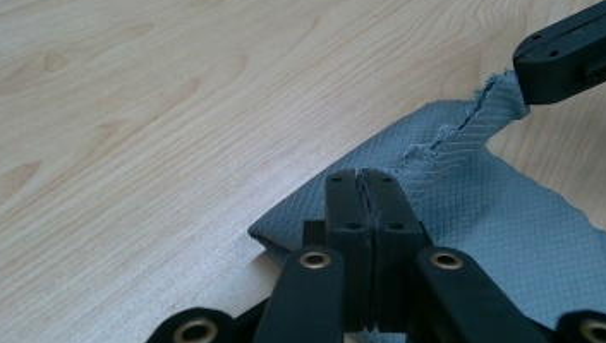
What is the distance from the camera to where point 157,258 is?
5.64 inches

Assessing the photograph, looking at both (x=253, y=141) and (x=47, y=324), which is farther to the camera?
(x=253, y=141)

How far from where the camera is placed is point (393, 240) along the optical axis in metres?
0.076

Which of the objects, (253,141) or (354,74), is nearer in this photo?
(253,141)

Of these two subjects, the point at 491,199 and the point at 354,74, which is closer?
the point at 491,199

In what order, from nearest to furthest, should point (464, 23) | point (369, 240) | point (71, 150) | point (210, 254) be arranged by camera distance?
point (369, 240), point (210, 254), point (71, 150), point (464, 23)

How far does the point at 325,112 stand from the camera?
199mm

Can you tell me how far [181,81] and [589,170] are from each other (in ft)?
0.735

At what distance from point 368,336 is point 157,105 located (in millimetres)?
148

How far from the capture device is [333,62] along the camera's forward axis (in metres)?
0.226

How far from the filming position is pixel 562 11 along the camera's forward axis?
0.298 metres

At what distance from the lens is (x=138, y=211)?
0.506ft

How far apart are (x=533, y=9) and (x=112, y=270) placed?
343mm

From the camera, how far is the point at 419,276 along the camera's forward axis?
2.64 inches

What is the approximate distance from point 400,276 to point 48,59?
0.712ft

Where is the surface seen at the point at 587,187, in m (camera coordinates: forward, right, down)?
(0.184, 0.147, 0.008)

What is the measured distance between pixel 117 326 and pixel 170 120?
3.81 inches

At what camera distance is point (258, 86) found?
0.679 ft

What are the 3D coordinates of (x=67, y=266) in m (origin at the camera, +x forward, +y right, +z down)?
(0.139, -0.086, 0.035)

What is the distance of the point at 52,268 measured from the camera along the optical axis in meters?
0.138

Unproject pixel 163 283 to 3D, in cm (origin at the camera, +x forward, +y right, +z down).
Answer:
(13.8, -5.1, 4.1)

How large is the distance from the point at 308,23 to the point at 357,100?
0.076m

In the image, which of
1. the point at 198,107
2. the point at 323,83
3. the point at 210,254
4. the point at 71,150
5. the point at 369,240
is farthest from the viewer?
the point at 323,83
